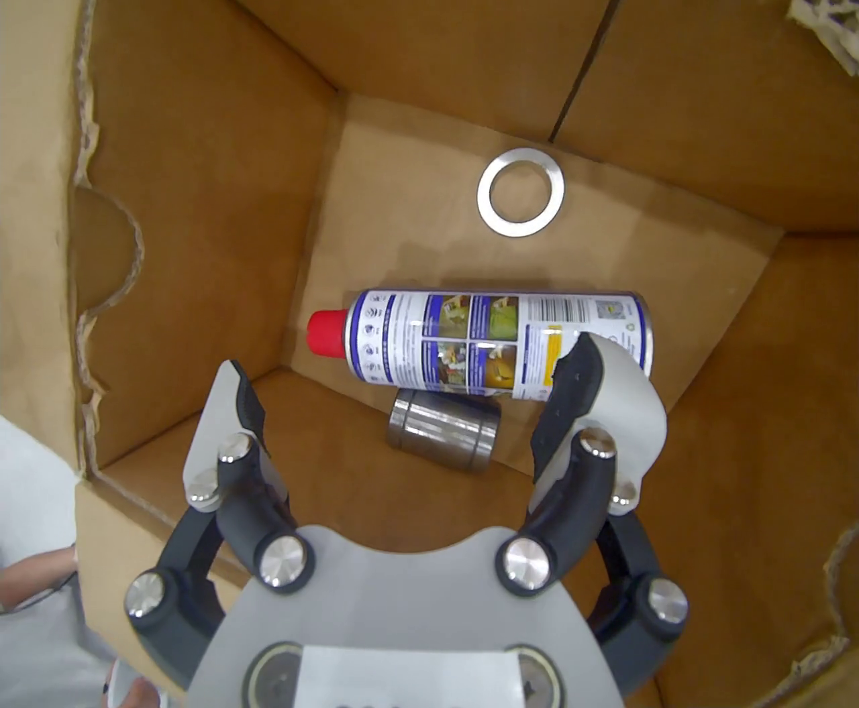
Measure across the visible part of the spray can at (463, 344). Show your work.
Actual size ~ 20.3 cm
Opposite edges: (307, 343), (652, 347)
Size in the image = sqrt((652 - 307)**2 + (347 - 343)**2) = 345 px
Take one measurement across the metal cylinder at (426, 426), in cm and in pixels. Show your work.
Actual size ~ 7.0 cm
Opposite edges: (389, 420), (494, 438)
Size in the image = sqrt((494 - 389)**2 + (438 - 420)**2) = 107 px
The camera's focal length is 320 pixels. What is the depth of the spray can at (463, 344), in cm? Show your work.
Depth = focal length * actual size / size in the image = 320 * 20.3 / 345 = 18.8 cm
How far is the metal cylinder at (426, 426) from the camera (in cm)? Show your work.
Depth = focal length * actual size / size in the image = 320 * 7.0 / 107 = 20.9 cm
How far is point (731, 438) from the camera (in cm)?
15.7
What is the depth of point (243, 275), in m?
0.20
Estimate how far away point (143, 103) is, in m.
0.11
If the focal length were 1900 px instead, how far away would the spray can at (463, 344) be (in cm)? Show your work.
Depth = focal length * actual size / size in the image = 1900 * 20.3 / 345 = 111.8 cm
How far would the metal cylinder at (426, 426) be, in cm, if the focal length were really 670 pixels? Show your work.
Depth = focal length * actual size / size in the image = 670 * 7.0 / 107 = 43.8 cm
